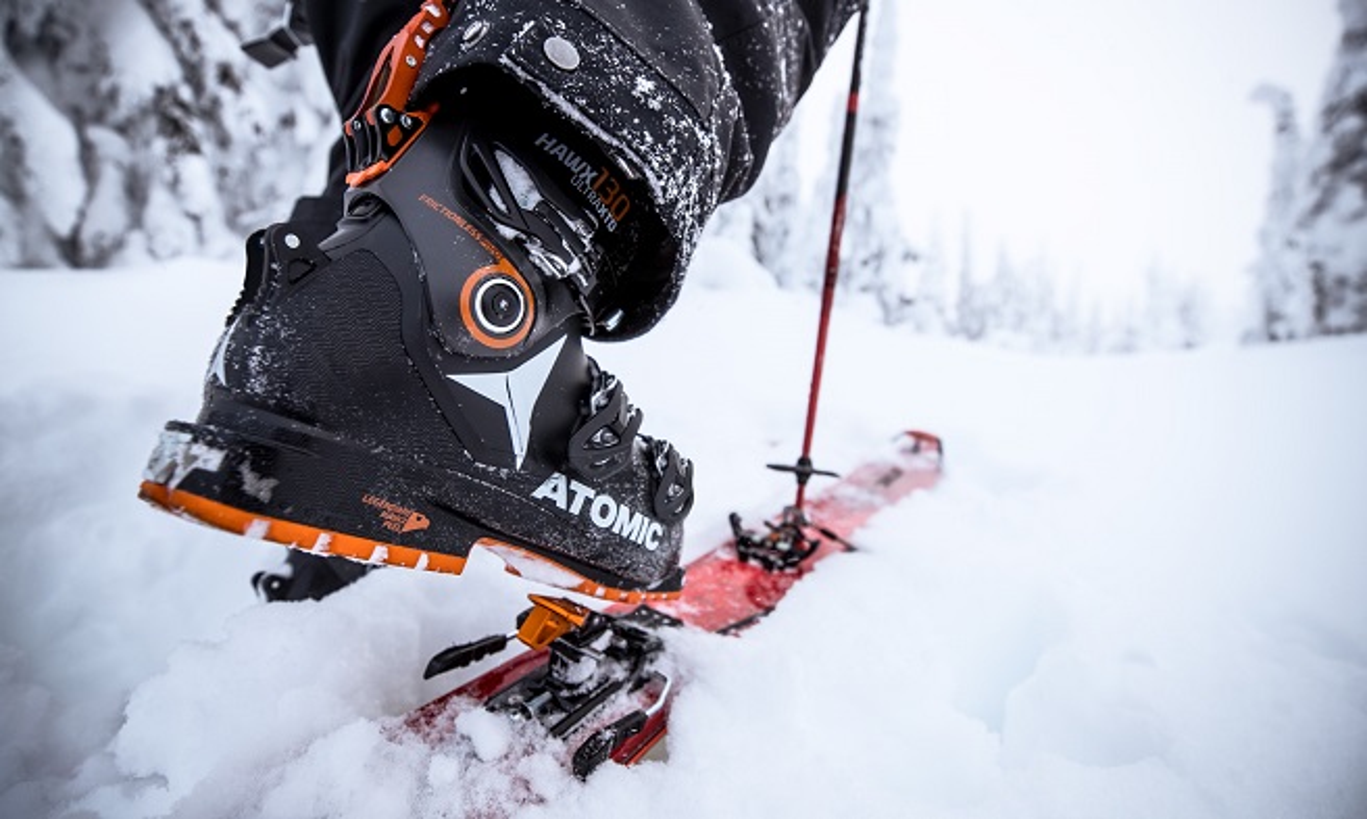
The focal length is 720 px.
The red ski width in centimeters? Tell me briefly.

9 centimetres wide.

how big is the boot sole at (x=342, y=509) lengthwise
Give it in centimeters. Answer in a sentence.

It comes to about 28 centimetres.

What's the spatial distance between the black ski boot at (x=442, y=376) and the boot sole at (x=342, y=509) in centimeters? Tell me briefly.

About 9 centimetres, straight-line.

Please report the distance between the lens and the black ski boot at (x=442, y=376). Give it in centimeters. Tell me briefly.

42 centimetres from the camera.

